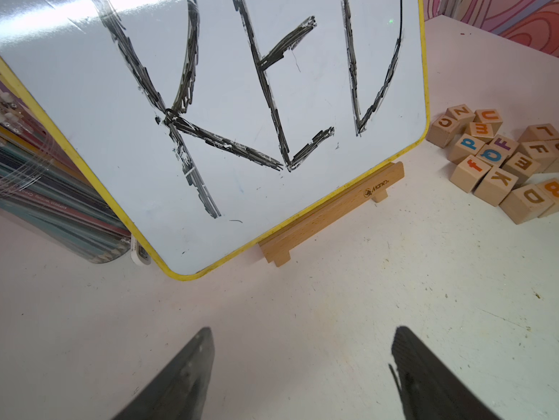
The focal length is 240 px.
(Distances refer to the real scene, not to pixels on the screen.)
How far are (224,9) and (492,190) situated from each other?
1.115ft

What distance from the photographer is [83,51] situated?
0.17 metres

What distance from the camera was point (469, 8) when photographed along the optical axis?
571 millimetres

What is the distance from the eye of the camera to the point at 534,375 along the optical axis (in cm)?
19.3

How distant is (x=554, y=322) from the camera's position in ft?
0.68

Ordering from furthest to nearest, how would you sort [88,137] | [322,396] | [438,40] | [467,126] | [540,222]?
[438,40], [467,126], [540,222], [322,396], [88,137]

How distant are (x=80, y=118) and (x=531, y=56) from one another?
28.18 inches

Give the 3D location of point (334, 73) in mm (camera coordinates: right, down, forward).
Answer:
(55, -124, 228)

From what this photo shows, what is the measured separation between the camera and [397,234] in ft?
0.94

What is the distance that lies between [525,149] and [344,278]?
0.28 metres

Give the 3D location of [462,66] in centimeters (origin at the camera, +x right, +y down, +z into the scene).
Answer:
(36.7, -26.9, 44.1)

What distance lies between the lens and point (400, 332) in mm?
87

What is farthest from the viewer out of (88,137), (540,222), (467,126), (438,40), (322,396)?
(438,40)

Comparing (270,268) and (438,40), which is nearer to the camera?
(270,268)

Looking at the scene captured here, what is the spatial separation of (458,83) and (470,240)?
12.53 inches

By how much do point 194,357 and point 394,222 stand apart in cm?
27.8

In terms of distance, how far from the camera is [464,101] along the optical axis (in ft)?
1.27

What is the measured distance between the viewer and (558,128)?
1.055ft

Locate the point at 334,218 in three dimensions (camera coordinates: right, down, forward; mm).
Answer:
(63, 9, 264)

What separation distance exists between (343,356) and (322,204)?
0.477 feet

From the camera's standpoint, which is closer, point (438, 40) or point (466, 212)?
point (466, 212)

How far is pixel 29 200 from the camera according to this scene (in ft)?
0.84

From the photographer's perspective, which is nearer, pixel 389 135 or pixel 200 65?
pixel 200 65
